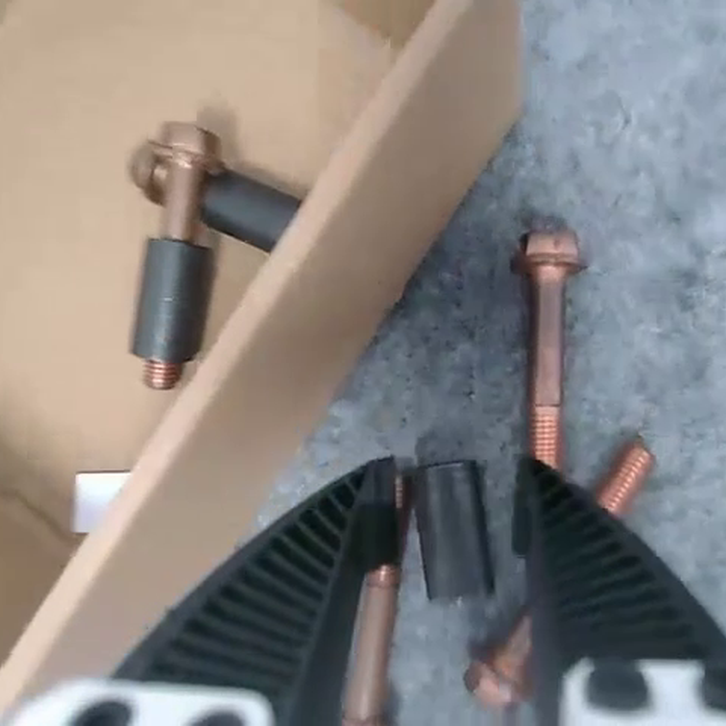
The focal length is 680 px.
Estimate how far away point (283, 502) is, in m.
0.20
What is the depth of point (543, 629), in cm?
8.9
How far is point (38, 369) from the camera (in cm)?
22.4
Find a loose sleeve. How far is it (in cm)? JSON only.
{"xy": [451, 530], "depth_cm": 17.5}
